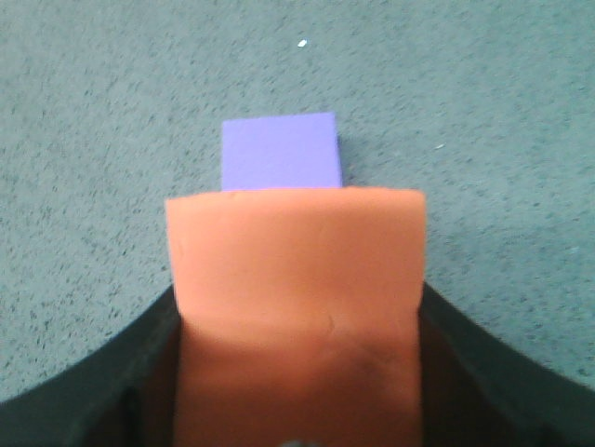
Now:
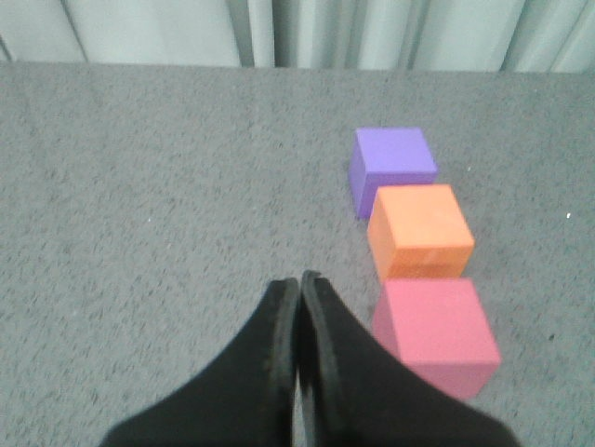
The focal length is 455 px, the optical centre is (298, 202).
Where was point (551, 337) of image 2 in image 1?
out of view
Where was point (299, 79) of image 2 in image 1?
out of view
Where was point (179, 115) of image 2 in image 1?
[15, 73]
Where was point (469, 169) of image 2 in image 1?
[438, 149]
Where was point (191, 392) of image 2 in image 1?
on the gripper
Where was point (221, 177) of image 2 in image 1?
[56, 188]
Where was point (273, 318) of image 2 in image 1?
on the gripper
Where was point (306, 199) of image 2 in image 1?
hidden
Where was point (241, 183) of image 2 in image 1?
[82, 200]
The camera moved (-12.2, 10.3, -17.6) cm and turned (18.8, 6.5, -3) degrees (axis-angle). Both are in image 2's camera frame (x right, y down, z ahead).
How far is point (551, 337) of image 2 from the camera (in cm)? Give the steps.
Same point in image 1: out of view, so can't triangulate
Depth by eye ≈ 34.4 cm
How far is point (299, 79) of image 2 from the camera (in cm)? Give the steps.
Same point in image 1: out of view, so can't triangulate
Depth by eye ≈ 58.6 cm
